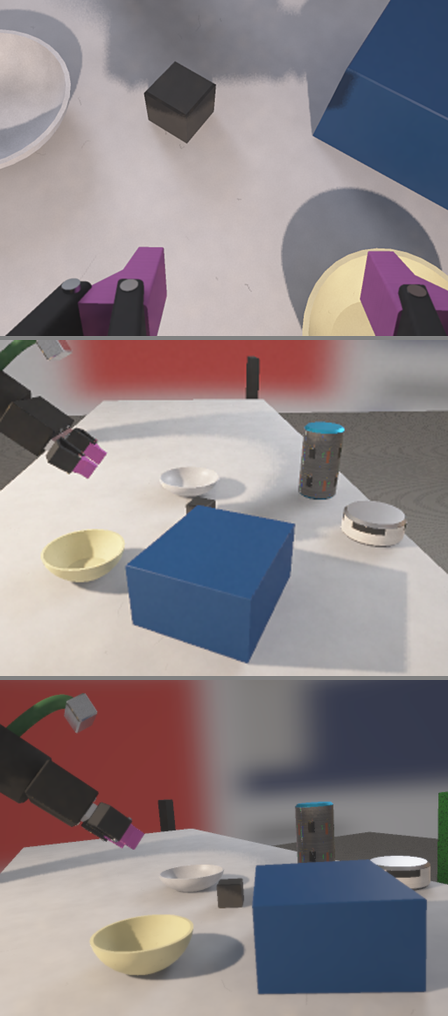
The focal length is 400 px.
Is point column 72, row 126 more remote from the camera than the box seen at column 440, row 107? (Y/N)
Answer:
Y
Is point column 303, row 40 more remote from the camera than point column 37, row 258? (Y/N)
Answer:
Y
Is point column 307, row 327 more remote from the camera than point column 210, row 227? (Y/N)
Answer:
N
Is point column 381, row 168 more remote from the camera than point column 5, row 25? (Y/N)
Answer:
N
